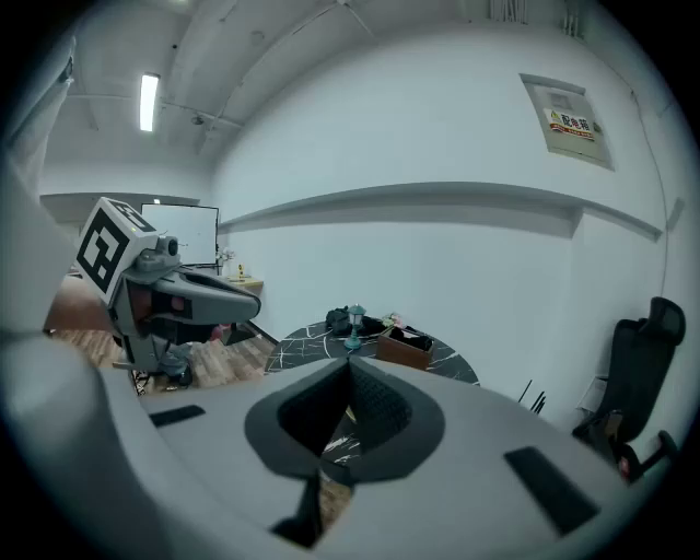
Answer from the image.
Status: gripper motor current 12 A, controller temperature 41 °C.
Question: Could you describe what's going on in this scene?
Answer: This is a wide fisheye view of a white-walled room, seen from just behind a gripper with dark, textured jaws. Ahead is a dark table with white marble-like veins, holding a teal lantern-like object, a brown box and some clutter. On the left is another grey device with a black-and-white marker cube on it, and a black chair is on the right.

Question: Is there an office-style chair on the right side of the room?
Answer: Yes, a black chair with a headrest stands on the right.

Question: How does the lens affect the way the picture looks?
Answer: The fisheye lens bends straight lines into curves and leaves the corners black.

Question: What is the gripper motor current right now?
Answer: 12 A

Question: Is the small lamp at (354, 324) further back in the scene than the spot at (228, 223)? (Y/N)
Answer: N

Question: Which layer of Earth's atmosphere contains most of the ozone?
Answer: The stratosphere

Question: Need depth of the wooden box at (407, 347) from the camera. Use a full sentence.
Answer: By my estimate, the wooden box at (407, 347) is 53.3 centimeters from the camera.

